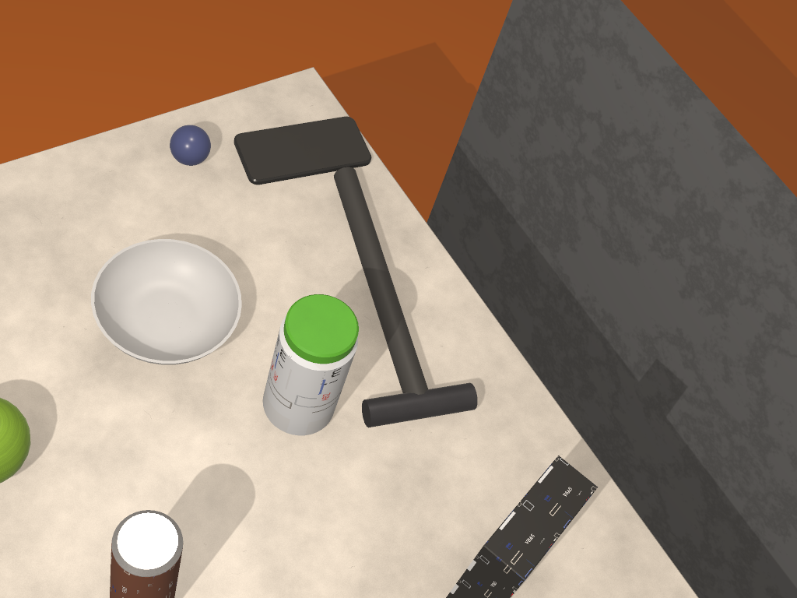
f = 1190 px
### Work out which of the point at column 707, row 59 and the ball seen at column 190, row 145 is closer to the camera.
the ball seen at column 190, row 145

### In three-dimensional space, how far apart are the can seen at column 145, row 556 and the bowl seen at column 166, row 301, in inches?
13.3 inches

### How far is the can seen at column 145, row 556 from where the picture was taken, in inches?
34.9 inches

